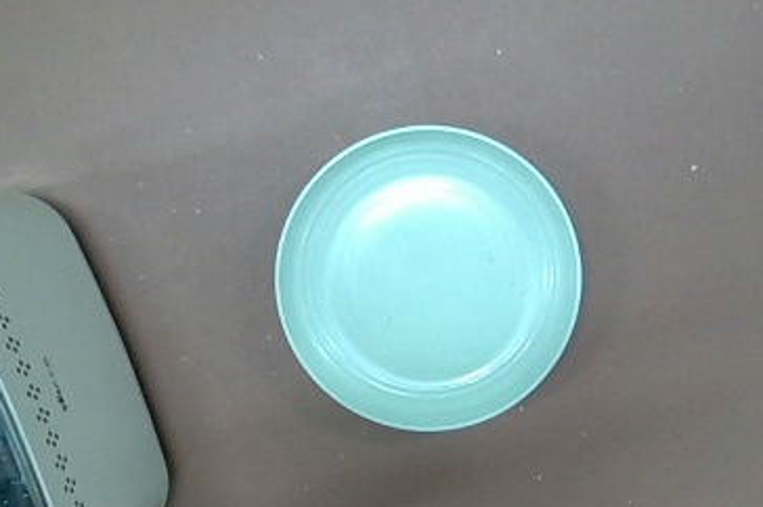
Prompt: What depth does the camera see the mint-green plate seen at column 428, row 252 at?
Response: 54.3cm

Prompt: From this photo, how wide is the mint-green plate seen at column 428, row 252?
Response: 19.9cm

